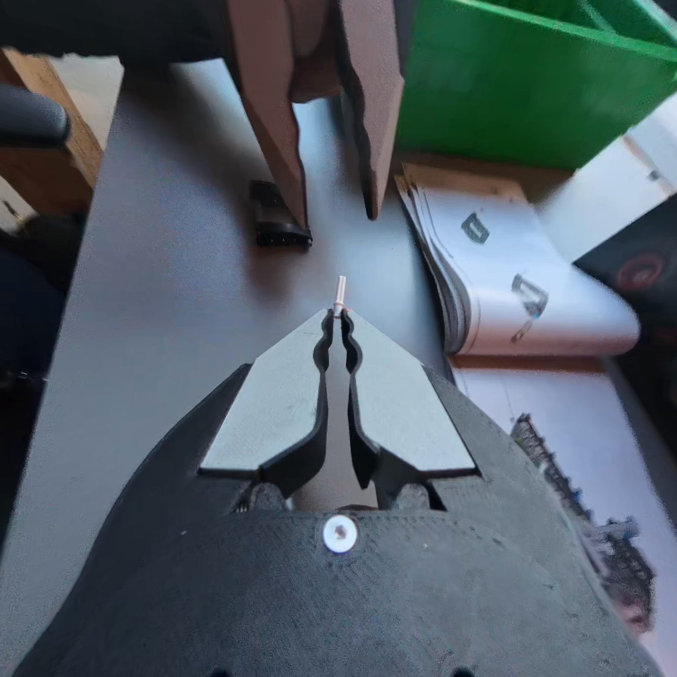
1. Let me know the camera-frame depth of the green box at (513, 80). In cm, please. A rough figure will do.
22cm
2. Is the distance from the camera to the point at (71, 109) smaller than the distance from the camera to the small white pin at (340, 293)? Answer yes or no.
no
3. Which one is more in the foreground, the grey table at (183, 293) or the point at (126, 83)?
the grey table at (183, 293)
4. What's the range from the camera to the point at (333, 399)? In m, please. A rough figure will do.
0.17m
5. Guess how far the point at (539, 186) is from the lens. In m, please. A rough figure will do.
0.30m
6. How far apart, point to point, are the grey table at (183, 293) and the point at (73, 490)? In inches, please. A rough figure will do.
4in
